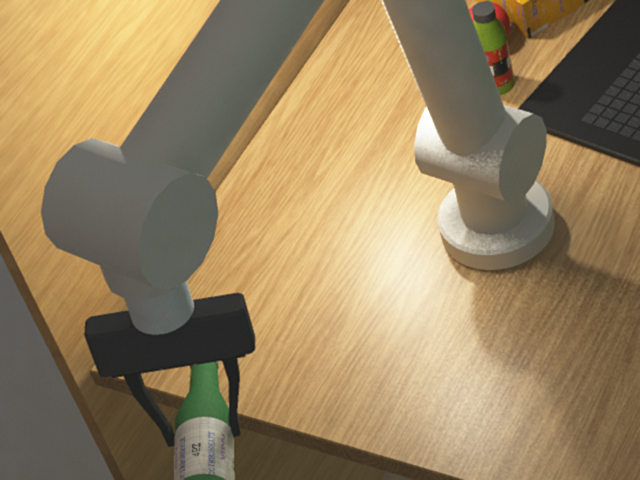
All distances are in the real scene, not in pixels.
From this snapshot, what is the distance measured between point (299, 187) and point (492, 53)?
30.9 cm

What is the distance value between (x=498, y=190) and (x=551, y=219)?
140 millimetres

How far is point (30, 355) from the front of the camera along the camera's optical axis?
3.490m

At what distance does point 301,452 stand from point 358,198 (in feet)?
2.102

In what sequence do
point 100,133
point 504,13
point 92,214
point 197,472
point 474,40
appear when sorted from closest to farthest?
point 92,214 < point 197,472 < point 474,40 < point 100,133 < point 504,13

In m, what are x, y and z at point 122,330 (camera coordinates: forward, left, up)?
(1.684, 0.188, -0.086)

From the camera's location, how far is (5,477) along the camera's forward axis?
10.790ft

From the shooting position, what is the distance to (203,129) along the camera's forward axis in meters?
1.598

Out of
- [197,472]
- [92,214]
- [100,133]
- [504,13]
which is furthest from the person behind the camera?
[504,13]

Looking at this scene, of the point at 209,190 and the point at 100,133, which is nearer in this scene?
the point at 209,190

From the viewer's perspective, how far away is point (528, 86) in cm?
237.8

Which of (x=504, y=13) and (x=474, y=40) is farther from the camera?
(x=504, y=13)

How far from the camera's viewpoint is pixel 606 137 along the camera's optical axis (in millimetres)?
2263

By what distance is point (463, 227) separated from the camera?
7.140 feet

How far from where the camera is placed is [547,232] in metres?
2.162

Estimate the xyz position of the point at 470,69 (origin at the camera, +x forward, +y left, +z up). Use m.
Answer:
(1.950, -0.166, 0.188)

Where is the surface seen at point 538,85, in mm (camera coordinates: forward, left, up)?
(2360, -291, 206)

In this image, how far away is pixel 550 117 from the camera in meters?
2.310

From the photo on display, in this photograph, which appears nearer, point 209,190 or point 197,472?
point 209,190

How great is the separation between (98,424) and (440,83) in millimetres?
668

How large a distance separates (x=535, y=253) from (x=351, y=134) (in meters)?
0.355

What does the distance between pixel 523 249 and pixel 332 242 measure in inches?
10.12

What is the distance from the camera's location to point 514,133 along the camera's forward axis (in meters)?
2.039
